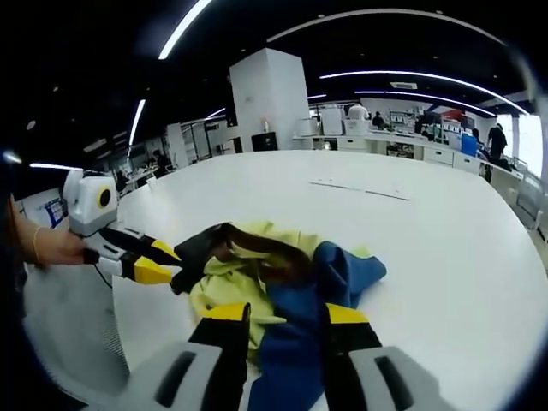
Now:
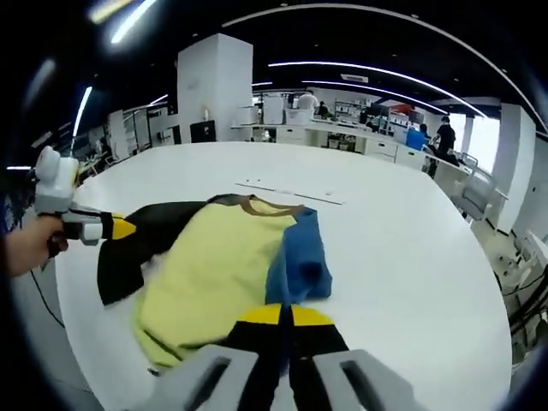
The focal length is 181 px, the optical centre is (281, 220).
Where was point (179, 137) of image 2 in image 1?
[240, 148]
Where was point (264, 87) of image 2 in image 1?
[319, 100]
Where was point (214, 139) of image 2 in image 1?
[276, 148]
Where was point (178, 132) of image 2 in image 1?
[239, 143]
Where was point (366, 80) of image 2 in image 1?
[415, 87]
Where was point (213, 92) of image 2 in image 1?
[271, 104]
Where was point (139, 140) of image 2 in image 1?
[198, 152]
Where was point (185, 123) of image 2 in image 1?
[246, 135]
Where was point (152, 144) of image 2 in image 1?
[212, 155]
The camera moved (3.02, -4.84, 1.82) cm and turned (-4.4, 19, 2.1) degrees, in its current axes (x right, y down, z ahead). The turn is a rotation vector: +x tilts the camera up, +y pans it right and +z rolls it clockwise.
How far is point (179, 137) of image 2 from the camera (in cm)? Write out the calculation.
Match in image 1: (240, 148)
Lens distortion: too large to triangulate
Depth ≈ 257.8 cm
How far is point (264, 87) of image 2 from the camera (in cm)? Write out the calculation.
Match in image 1: (319, 100)
Lens distortion: too large to triangulate
Depth ≈ 533.1 cm
